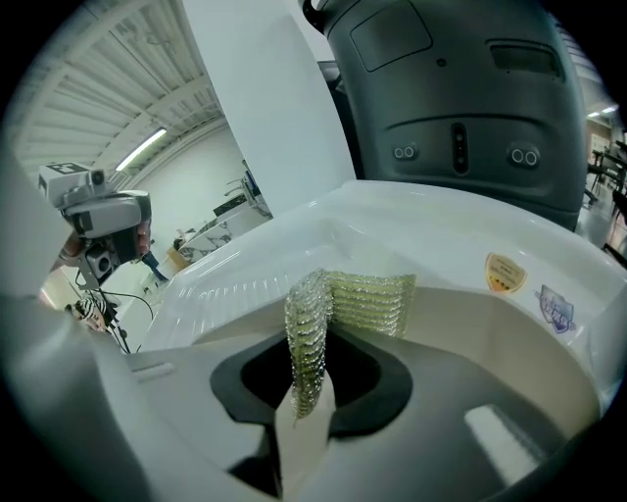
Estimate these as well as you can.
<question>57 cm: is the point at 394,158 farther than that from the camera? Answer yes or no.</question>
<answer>No</answer>
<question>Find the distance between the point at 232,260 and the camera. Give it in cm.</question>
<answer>Looks like 25.4 cm.</answer>
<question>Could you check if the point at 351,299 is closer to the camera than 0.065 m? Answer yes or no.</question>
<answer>No</answer>
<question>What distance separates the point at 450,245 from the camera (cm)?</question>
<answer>Somewhere near 10.8 cm.</answer>
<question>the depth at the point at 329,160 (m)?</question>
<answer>It's roughly 0.313 m from the lens.</answer>
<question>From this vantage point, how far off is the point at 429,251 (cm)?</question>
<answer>Around 11.7 cm.</answer>
